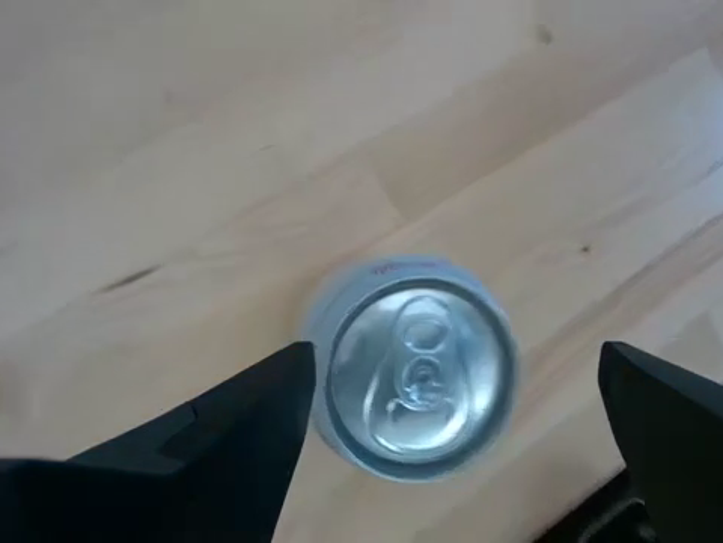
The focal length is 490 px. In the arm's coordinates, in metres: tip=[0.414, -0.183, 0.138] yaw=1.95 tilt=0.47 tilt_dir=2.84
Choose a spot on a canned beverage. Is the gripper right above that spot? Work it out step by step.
Canned beverage: pixel (405, 325)
Where the gripper would land: (423, 350)
Error right in the picture ~ -0.005 m
Error up in the picture ~ 0.006 m
Picture right, in the arm's axes = (cos(yaw), sin(yaw)) = (cos(1.95), sin(1.95)) = (-0.370, 0.929)
Picture up, in the arm's axes = (-sin(yaw), cos(yaw)) = (-0.929, -0.370)
Move = error right * picture right + error up * picture up = -0.005 * (-0.370, 0.929) + 0.006 * (-0.929, -0.370) = (-0.004, -0.007) m
Goal = tip + move = (0.414, -0.183) + (-0.004, -0.007) = (0.410, -0.190) m
Length of the move = sqrt((-0.004)**2 + (-0.007)**2) = 0.008 m
Lined up (within 0.02 m)? 0.008 < 0.02, so yes
